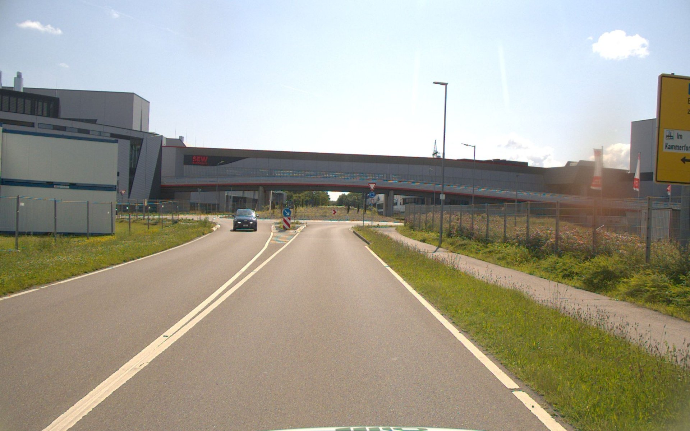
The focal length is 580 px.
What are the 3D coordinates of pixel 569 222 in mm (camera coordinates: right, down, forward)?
(6311, 274, 16727)

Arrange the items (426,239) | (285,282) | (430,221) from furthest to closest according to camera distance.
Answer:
1. (430,221)
2. (426,239)
3. (285,282)

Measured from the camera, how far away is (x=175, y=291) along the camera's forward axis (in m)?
10.7

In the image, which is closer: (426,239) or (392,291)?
(392,291)

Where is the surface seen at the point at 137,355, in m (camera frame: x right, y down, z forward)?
(-2.23, 1.43, 6.05)

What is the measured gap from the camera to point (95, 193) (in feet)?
115

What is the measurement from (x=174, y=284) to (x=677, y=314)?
30.3 feet

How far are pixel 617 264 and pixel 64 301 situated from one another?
10952mm

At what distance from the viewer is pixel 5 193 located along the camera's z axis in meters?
32.6

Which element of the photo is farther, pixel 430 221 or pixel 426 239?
pixel 430 221

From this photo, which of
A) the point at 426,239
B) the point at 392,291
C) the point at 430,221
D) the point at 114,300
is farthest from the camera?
the point at 430,221

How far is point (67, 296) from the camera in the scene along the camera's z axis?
394 inches

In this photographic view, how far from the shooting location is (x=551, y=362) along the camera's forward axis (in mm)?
5620

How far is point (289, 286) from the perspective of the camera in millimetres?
11624

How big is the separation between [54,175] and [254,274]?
25.2 meters

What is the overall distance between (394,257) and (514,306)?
939cm

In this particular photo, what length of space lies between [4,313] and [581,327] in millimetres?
7732

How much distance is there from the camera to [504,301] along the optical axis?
863 centimetres

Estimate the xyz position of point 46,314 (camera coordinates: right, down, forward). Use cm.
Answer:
(-438, 140, 835)

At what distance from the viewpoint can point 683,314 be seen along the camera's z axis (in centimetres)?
958

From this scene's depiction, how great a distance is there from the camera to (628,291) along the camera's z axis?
11487 mm

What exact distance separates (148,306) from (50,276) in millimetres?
4310
